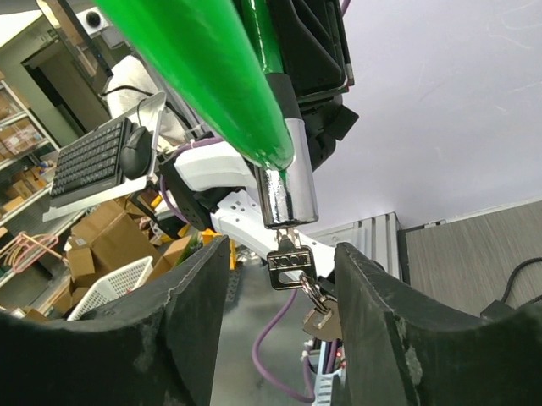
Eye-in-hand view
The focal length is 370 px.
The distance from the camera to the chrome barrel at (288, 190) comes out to 13.0 cm.
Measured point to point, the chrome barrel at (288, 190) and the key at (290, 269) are 3.3 cm apart.
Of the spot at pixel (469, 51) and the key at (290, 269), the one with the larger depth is the spot at pixel (469, 51).
